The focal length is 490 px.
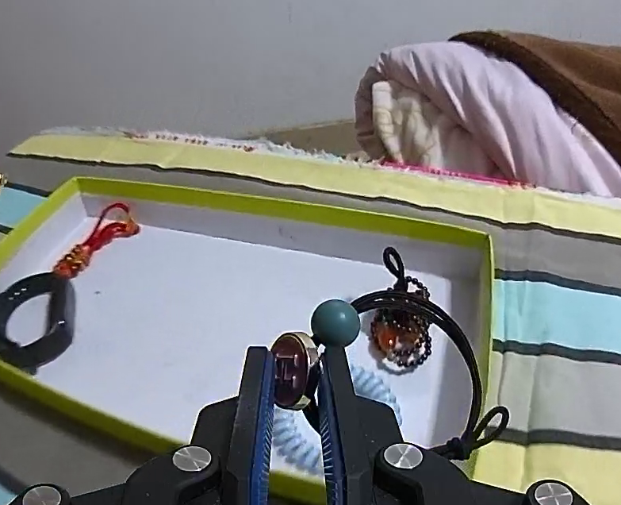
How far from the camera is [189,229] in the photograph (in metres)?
0.310

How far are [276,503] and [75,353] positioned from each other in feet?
0.440

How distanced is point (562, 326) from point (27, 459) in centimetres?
27.6

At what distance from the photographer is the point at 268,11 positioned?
112.7 centimetres

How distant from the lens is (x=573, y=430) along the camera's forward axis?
0.186 meters

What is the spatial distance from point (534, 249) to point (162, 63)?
112.9 cm

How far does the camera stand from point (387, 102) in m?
0.614

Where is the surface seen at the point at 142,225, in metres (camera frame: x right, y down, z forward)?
(-0.115, -0.018, 0.320)

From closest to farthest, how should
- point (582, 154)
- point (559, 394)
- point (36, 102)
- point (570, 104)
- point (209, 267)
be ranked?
point (559, 394) < point (209, 267) < point (582, 154) < point (570, 104) < point (36, 102)

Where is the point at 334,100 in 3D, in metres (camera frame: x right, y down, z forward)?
(0.069, -0.425, 1.322)

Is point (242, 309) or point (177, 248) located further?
point (177, 248)

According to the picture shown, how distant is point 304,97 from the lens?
1301mm

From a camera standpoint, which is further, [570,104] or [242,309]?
[570,104]

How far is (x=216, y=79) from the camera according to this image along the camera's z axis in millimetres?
1216

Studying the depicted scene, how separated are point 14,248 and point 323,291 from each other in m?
0.197

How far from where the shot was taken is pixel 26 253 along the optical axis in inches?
11.05

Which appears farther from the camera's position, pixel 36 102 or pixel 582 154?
pixel 36 102

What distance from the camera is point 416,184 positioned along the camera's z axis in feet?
1.122

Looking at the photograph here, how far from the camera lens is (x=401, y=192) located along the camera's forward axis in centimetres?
33.6

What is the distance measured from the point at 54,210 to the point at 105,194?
1.52 inches

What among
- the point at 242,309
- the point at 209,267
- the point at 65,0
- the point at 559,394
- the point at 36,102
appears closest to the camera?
the point at 559,394

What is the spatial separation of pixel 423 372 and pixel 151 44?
3.825ft

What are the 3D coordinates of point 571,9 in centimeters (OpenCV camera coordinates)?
(83.6, -76.1, 124.7)
